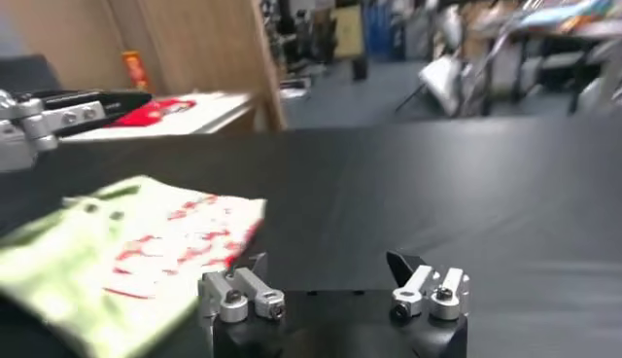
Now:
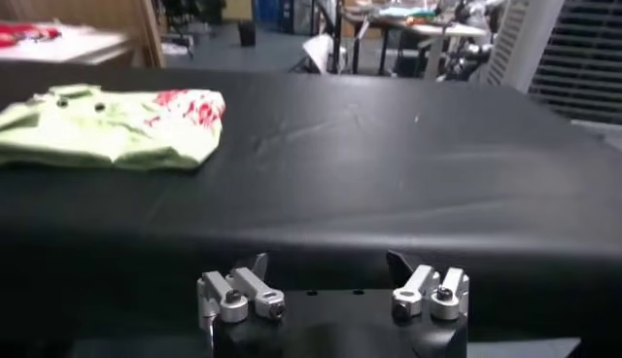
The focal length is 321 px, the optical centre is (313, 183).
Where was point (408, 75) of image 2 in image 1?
[556, 90]
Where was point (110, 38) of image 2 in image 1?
[235, 100]
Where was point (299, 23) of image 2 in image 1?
[414, 49]
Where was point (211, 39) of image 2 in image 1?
[325, 78]
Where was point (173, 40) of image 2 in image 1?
[292, 85]
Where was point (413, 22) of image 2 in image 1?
[577, 25]
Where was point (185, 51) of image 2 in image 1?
[302, 92]
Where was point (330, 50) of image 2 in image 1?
[454, 73]
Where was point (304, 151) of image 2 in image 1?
[498, 288]
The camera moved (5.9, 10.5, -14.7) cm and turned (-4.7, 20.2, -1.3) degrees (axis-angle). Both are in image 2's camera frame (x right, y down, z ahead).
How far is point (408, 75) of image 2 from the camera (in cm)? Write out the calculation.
Match in image 1: (556, 90)
Lens distortion: small
Corrected for the turn = (556, 90) rotated by (4.7, -20.2, 1.3) degrees = (416, 83)
Parallax in x = 416 − 408 = 8 px, too small to triangulate
Depth by eye ≈ 390.7 cm
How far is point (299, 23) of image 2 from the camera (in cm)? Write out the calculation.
Match in image 1: (414, 49)
Lens distortion: small
Corrected for the turn = (414, 49) rotated by (4.7, -20.2, 1.3) degrees = (302, 25)
Parallax in x = 302 − 299 = 3 px, too small to triangulate
Depth by eye ≈ 609.5 cm
